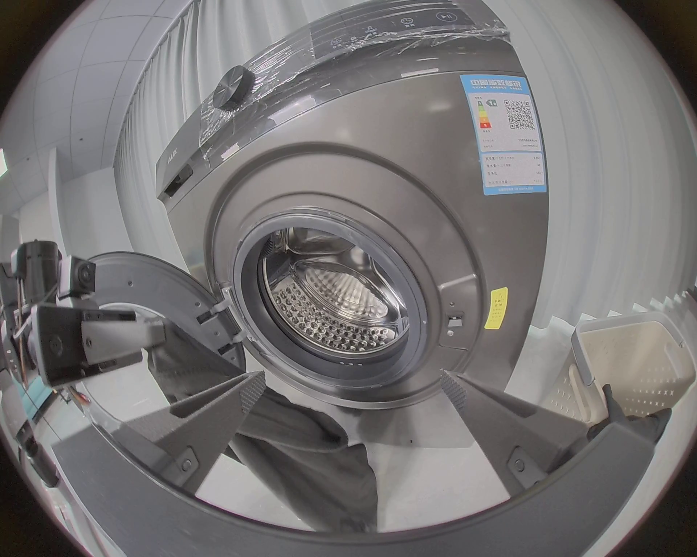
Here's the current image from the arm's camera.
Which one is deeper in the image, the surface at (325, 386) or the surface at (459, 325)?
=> the surface at (325, 386)
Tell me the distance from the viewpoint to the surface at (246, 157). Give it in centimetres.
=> 18.4 cm
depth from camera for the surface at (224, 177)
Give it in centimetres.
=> 20.6 cm
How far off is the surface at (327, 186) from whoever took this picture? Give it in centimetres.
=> 18.5 cm
